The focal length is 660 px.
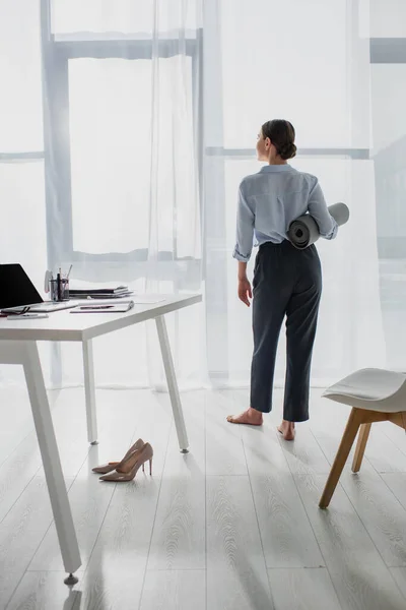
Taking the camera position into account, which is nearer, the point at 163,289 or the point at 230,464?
the point at 230,464

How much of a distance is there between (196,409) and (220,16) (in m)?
2.14

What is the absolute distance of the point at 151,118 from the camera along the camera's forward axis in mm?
3658

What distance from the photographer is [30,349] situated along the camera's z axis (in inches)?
63.9

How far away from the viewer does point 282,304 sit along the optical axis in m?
2.84

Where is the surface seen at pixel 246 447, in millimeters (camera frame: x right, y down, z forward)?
(178, 589, 2730)

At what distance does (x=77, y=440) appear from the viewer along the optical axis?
287 centimetres

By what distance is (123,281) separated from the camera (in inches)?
151

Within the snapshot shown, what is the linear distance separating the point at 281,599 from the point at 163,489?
779 mm

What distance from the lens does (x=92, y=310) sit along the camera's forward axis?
6.54 ft

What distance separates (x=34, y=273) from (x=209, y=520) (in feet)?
7.47

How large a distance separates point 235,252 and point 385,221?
1252 millimetres

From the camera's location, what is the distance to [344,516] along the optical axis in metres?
2.01

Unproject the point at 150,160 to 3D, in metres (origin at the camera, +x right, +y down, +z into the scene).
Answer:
(-0.29, -0.81, 3.71)

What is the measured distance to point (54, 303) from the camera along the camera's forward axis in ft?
7.64

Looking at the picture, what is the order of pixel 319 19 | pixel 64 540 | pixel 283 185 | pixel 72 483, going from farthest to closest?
pixel 319 19 → pixel 283 185 → pixel 72 483 → pixel 64 540

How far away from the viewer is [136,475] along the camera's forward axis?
242 cm

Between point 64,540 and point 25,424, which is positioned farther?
point 25,424

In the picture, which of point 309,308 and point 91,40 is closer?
point 309,308

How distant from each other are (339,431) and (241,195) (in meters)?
1.14

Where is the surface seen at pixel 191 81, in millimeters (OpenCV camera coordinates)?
(-65, -1240, 3684)

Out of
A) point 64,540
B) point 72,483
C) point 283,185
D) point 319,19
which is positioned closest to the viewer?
point 64,540

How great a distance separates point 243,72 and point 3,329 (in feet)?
8.54
